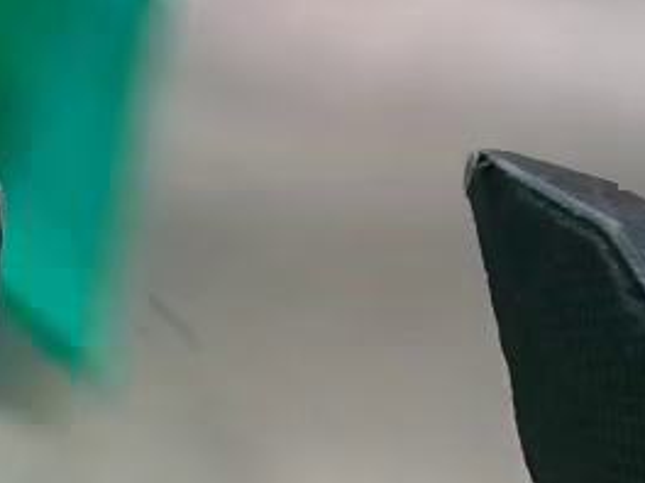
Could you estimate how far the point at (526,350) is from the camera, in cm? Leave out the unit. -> 9.4
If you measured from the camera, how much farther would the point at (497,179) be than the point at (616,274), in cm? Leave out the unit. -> 2.4
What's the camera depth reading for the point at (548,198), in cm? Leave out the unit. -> 9.0
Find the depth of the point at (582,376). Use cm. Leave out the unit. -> 8.2
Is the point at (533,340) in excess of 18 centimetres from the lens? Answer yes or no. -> No
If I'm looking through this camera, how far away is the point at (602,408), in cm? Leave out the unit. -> 7.9
